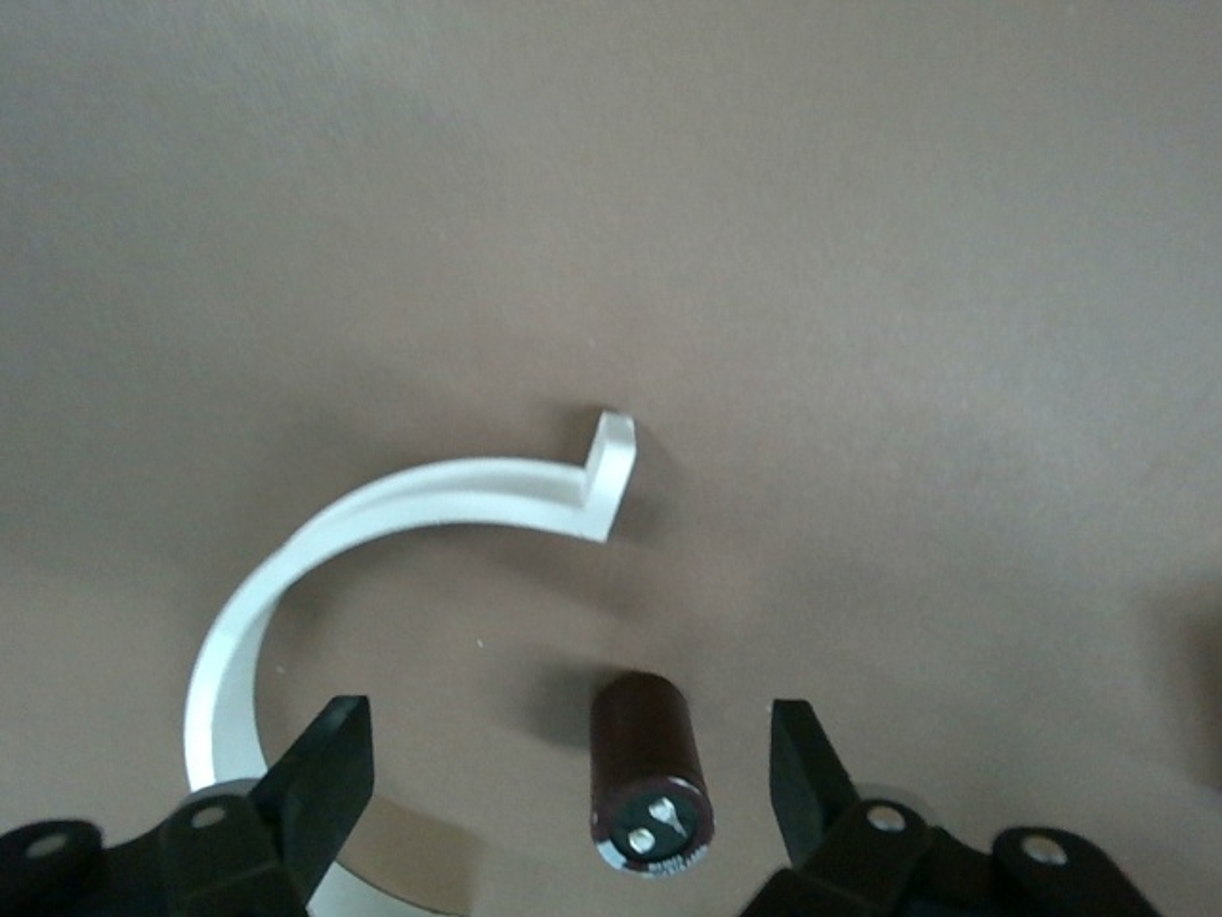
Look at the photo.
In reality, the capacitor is 28mm wide.
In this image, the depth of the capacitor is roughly 176mm.
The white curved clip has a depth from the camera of 172mm.
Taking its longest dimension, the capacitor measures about 51mm.
